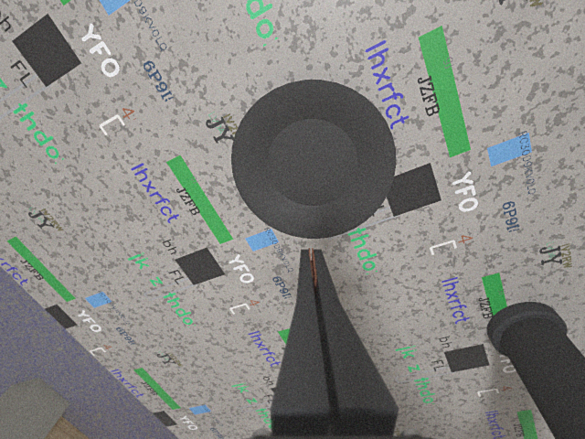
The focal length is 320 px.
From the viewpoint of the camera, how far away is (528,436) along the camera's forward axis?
0.548m

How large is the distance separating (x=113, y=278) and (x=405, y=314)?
16.98 inches

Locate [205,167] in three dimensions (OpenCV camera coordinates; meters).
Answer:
(-0.103, -0.061, 0.374)

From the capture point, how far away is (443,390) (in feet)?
1.687

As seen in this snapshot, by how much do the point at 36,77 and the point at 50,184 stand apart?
0.130 meters

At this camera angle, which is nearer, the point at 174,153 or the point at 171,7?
the point at 171,7

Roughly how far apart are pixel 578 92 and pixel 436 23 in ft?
0.500

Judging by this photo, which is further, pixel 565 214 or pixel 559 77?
pixel 565 214

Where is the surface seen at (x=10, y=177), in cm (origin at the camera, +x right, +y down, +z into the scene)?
(-36.5, -5.4, 40.9)

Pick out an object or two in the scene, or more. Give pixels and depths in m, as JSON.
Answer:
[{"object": "plate", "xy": [313, 159], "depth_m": 0.352}]

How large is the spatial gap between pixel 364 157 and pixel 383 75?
8.2 cm

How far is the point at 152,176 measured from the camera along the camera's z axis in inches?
15.23

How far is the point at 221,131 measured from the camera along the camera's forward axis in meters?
0.351

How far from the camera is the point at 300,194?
1.224ft

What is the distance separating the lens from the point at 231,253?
429 mm

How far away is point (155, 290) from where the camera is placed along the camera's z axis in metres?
0.476

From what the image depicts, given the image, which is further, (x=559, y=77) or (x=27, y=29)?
(x=27, y=29)

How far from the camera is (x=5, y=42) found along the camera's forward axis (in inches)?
13.02
